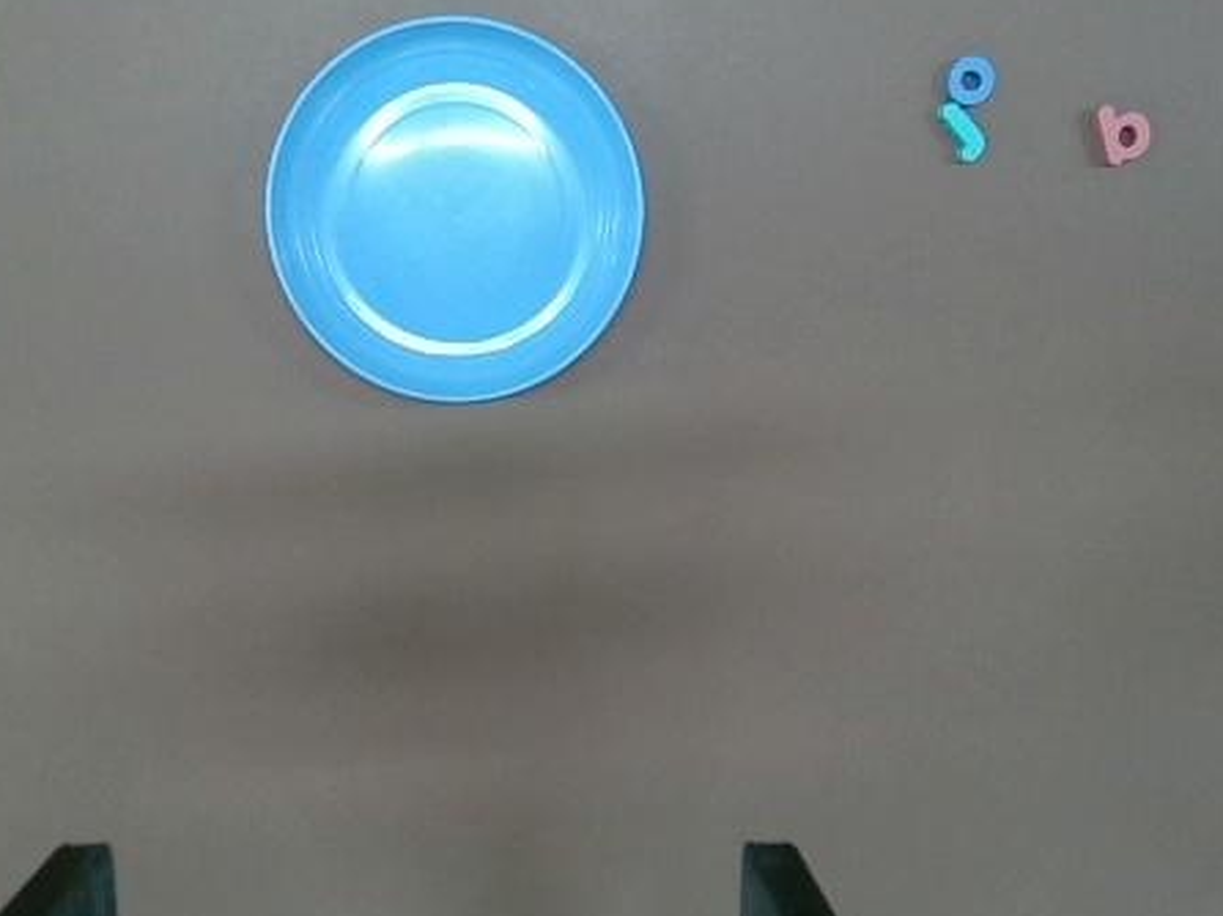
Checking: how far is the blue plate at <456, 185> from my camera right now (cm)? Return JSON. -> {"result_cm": 57.0}
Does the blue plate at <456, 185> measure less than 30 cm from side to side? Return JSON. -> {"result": true}
